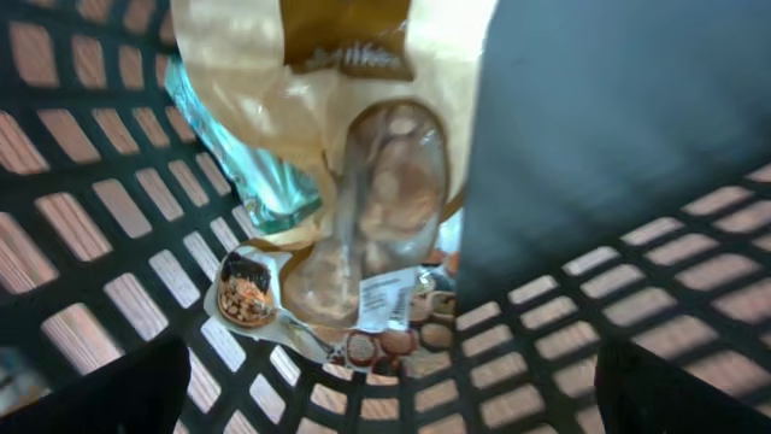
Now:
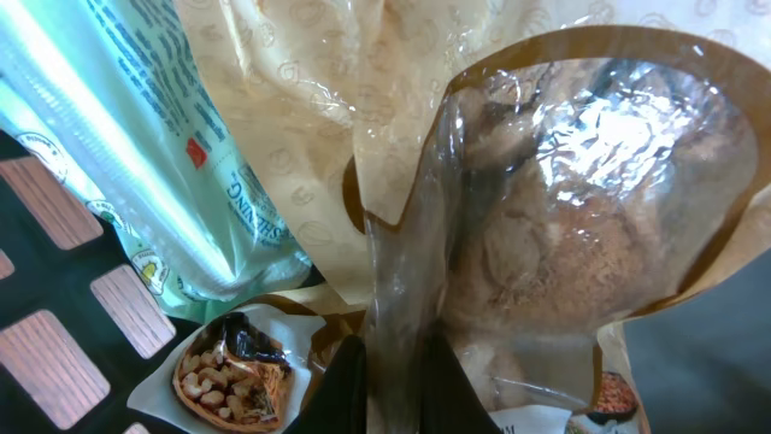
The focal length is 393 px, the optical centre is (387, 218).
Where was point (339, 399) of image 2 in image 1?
on the gripper
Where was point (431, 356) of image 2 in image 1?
on the gripper
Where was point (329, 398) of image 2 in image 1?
on the gripper
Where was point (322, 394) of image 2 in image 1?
on the gripper
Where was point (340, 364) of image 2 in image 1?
on the gripper
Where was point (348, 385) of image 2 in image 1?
on the gripper
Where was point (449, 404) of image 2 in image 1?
on the gripper
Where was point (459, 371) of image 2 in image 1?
on the gripper
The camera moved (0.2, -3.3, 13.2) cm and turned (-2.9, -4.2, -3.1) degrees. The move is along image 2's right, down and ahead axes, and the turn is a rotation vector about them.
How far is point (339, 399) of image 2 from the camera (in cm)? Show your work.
Match in image 1: it moves with the camera, so can't triangulate
Estimated depth ~ 6.7 cm
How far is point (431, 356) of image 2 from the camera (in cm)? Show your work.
Match in image 1: it moves with the camera, so can't triangulate
Estimated depth ~ 8.3 cm
